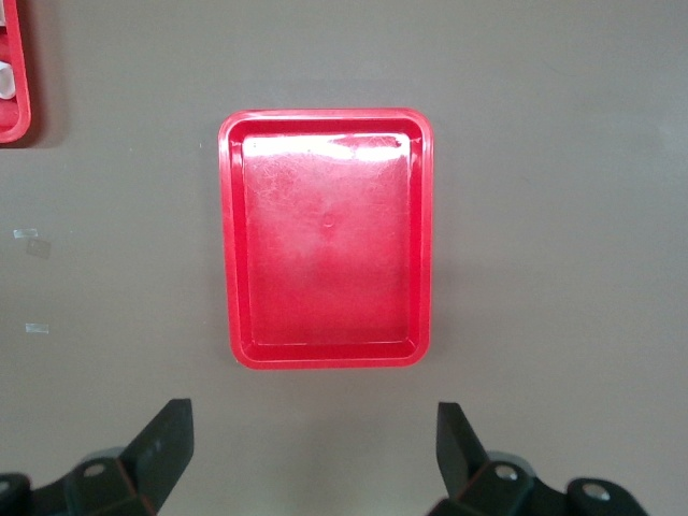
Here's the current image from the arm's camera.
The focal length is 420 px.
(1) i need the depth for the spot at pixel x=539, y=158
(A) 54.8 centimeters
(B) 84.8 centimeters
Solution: (A) 54.8 centimeters
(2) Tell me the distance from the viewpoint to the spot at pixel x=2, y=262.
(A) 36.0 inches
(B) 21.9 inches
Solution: (B) 21.9 inches
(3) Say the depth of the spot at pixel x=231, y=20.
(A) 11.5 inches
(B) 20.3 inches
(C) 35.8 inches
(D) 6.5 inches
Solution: (B) 20.3 inches
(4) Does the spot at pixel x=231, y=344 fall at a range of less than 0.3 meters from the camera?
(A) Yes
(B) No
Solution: (B) No
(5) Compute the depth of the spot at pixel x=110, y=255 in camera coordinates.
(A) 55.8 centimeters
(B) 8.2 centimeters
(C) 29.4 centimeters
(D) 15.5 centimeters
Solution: (A) 55.8 centimeters
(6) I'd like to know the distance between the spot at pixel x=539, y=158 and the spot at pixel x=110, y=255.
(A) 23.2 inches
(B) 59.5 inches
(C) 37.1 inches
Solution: (A) 23.2 inches
